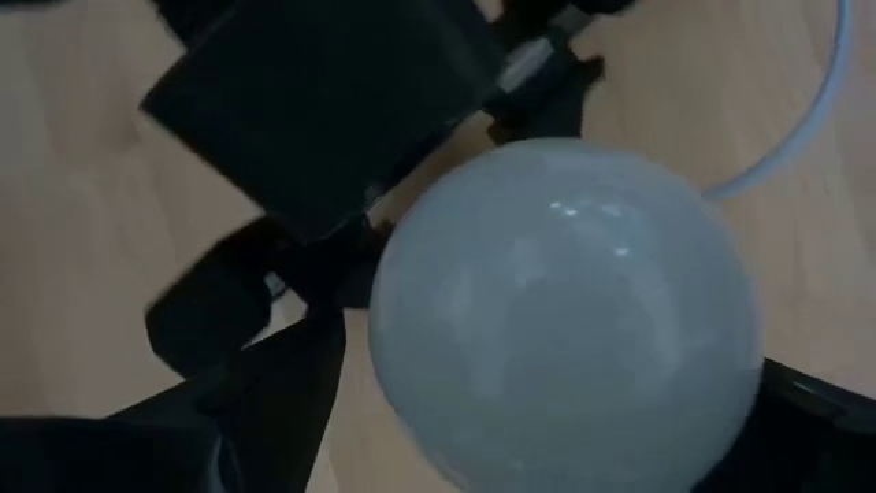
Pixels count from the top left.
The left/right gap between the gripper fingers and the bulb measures 0.8 cm to the right.
